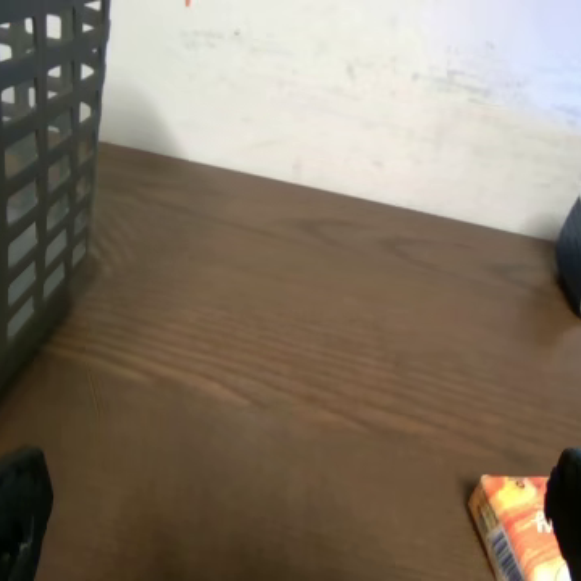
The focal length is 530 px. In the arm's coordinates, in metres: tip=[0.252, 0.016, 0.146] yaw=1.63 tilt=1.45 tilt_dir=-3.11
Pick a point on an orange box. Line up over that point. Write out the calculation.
Orange box: at (522, 528)
Where the gripper would land: below the image
Offset right in the image ≈ 0.135 m
Offset up in the image ≈ 0.084 m
Image right, in the arm's axes = (cos(yaw), sin(yaw)) = (cos(1.63), sin(1.63)) = (-0.059, 0.998)
Image up, in the arm's axes = (-sin(yaw), cos(yaw)) = (-0.998, -0.059)
Move = offset right × image right + offset up × image up = 0.135 × (-0.059, 0.998) + 0.084 × (-0.998, -0.059) = (-0.092, 0.130) m
New position = tip + move = (0.252, 0.016) + (-0.092, 0.130) = (0.160, 0.146) m
Length of the move = √((-0.092)² + 0.130²) = 0.159 m
Already lined up (within 0.02 m)? 0.159 ≥ 0.02, so no
